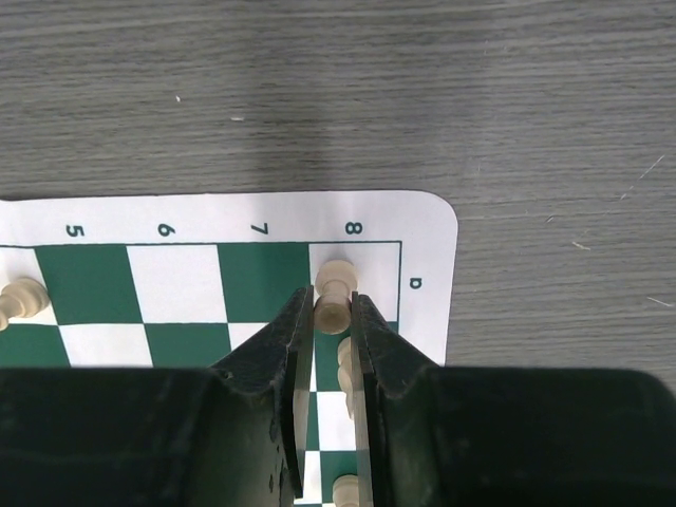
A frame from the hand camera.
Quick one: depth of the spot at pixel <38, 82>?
It's 0.145 meters away.

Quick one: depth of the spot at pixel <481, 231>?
It's 0.165 meters away.

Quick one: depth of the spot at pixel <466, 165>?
It's 0.155 meters away.

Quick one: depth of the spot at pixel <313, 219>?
It's 0.162 meters away.

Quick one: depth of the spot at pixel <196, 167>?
It's 0.156 meters away.

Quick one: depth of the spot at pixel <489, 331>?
It's 0.181 meters away.

